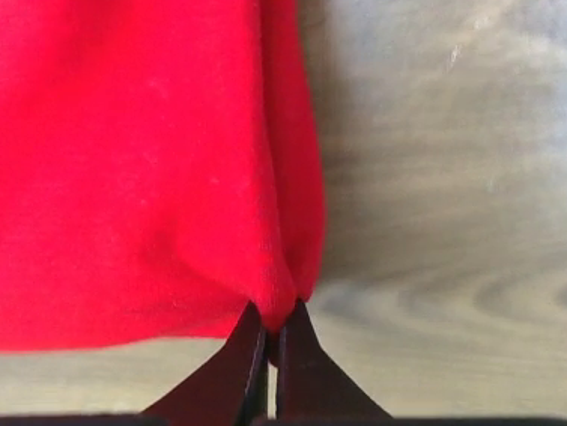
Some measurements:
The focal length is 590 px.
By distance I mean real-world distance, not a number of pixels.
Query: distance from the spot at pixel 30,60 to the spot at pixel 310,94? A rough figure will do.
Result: about 7 centimetres
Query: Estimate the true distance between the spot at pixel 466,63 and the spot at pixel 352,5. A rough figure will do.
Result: about 3 centimetres
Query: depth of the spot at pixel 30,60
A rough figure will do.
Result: about 15 centimetres
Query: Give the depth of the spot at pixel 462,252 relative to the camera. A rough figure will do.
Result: about 15 centimetres
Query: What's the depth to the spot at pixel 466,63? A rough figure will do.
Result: about 13 centimetres
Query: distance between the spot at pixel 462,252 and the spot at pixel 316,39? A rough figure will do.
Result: about 6 centimetres
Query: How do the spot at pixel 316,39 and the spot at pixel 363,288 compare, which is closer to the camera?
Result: the spot at pixel 316,39
